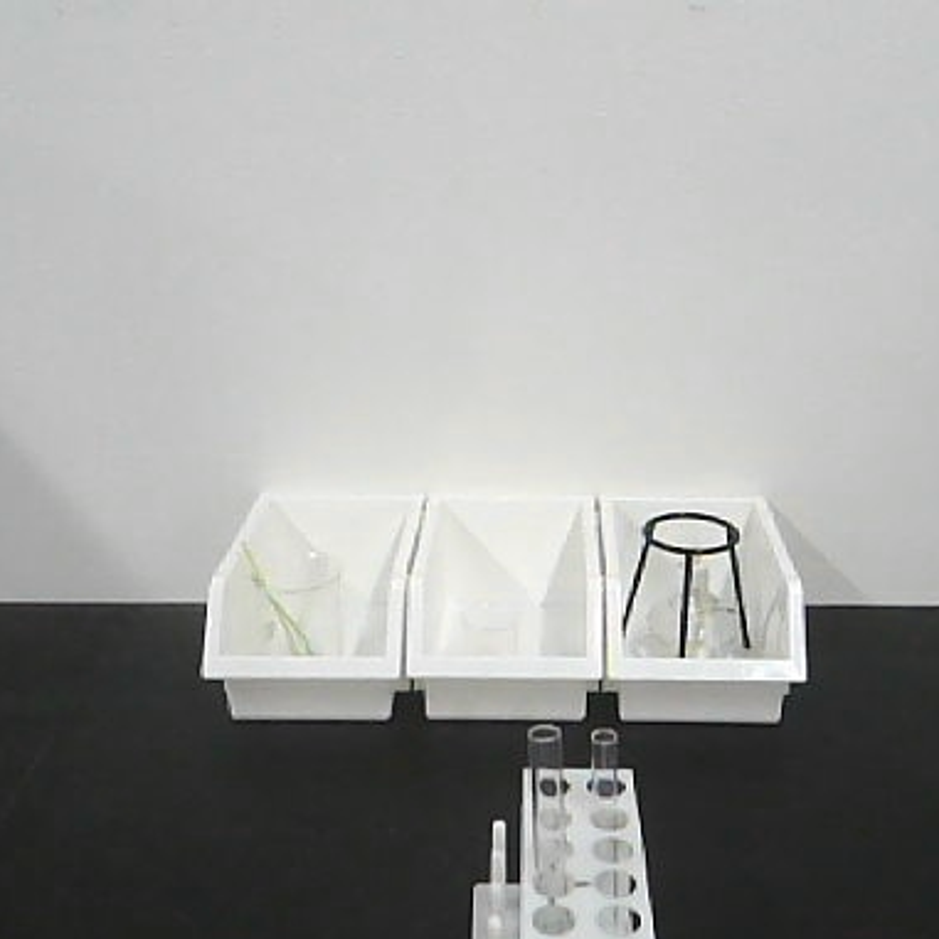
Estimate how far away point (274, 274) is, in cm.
103.6
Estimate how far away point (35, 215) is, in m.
1.025
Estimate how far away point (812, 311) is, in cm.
103.7
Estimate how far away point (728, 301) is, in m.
1.037
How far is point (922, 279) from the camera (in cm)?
103.6
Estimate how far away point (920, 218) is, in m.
1.015
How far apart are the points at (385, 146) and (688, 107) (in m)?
0.248
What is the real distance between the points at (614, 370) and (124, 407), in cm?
43.8
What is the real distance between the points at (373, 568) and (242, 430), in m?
0.171
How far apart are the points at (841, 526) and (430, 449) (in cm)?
38.3
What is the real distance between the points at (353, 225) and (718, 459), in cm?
37.7
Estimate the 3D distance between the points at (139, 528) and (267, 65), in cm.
42.4
